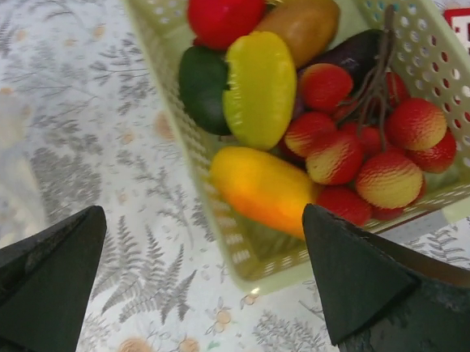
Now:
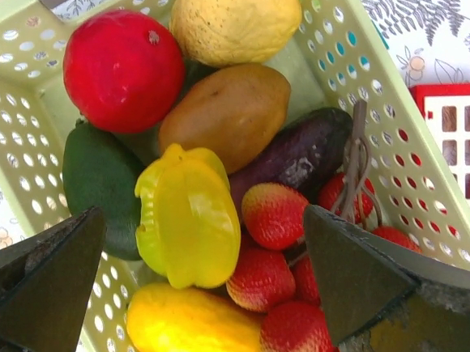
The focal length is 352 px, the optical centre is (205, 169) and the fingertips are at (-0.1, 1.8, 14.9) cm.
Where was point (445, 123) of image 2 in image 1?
out of view
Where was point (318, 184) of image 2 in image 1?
[361, 74]
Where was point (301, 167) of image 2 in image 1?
[348, 64]
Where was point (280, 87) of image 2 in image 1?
[331, 4]
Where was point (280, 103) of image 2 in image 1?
[331, 14]
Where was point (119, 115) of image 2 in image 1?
[219, 27]
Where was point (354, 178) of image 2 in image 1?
[384, 55]
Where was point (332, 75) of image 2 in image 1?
[375, 8]
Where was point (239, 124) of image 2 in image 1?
[299, 23]
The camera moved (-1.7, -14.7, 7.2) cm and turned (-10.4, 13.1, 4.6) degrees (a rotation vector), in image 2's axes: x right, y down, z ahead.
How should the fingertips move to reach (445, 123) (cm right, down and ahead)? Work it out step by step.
Same point in image 1: out of view, so can't triangulate
Depth ≈ 22.3 cm
Right of the camera ≈ 15.4 cm
Down from the camera ≈ -3.0 cm
From the fingertips = (right, down, depth) − fingertips = (15.4, -3.0, 22.3) − (-0.1, 1.8, 14.9) = (15.5, -4.8, 7.4) cm
Between the fingers? no
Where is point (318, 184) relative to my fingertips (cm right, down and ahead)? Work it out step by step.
Same point in image 1: (361, 74)
Lens distortion: small
Corrected for the turn = (361, 74) rotated by (10.4, -13.1, -4.6) degrees = (269, 1)
Parallax in y = 1 − 184 = -183 px
Pixels from centre = 1 − 169 = -168 px
Depth = (focal length × move down − pixels from centre × move ahead) ÷ parallax = (352 × (-14.7) − (-168) × 7.2) ÷ (-183) = (-5174.4 − (-1209.6)) ÷ (-183) = -3964.8 ÷ (-183) = 21.7 cm
Right of the camera = (x − centre x) × depth ÷ focal length = (318 − 205) × 21.7 ÷ 352 = 7.0 cm
Down from the camera = (y − centre y) × depth ÷ focal length = (184 − 169) × 21.7 ÷ 352 = 0.9 cm
From the fingertips = (right, down, depth) − fingertips = (7.0, 0.9, 21.7) − (-0.1, 1.8, 14.9) = (7.1, -0.9, 6.8) cm
Between the fingers? no
